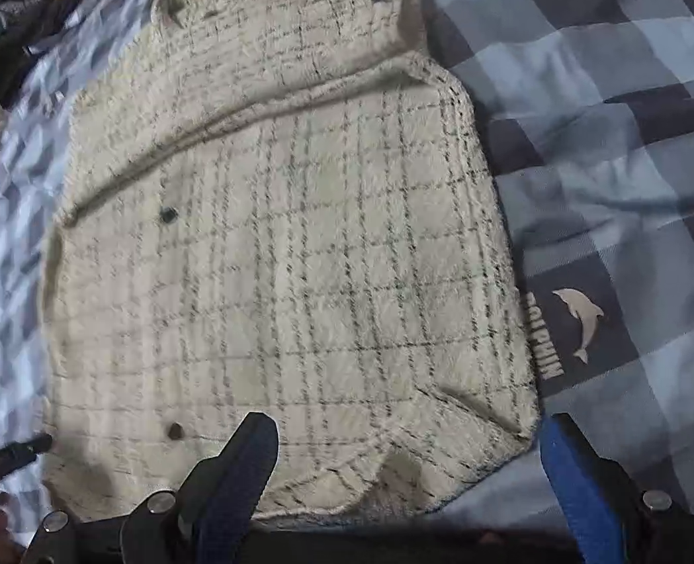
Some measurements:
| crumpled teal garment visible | No. |
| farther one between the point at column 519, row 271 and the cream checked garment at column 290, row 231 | cream checked garment at column 290, row 231 |
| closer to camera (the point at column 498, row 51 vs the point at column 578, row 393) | point at column 578, row 393 |
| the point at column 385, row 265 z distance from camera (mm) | 262 |
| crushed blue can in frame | No. |
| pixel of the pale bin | Can't see any pale bin. |
